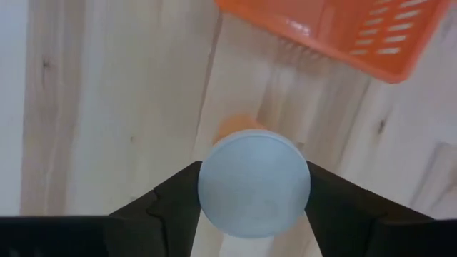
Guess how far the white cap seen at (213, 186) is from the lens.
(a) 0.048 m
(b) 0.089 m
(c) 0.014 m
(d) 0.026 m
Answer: (b) 0.089 m
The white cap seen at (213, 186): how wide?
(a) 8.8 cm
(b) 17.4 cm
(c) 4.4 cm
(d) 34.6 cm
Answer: (c) 4.4 cm
